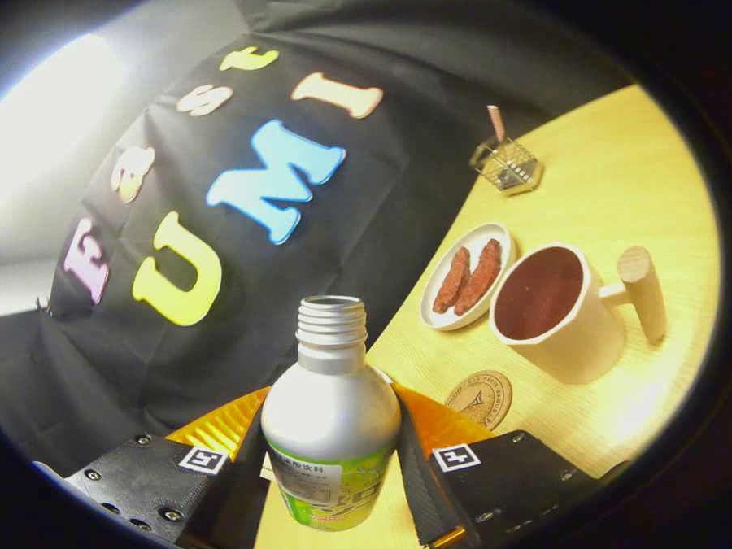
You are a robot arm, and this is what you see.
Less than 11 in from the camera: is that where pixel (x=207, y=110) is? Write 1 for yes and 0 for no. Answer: 0
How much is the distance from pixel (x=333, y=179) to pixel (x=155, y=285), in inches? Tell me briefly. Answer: Measured point to point, pixel (x=333, y=179) and pixel (x=155, y=285) are 25.1 in apart.
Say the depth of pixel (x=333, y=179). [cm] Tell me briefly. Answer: Pixel (x=333, y=179) appears at a camera distance of 66.0 cm.
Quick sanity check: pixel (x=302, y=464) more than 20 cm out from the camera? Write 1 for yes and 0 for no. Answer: 0
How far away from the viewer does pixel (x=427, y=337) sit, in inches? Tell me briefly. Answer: Relative to the camera, pixel (x=427, y=337) sits at a depth of 17.2 in.
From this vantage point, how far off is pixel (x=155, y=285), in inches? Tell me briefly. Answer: In this image, the depth of pixel (x=155, y=285) is roughly 24.5 in.
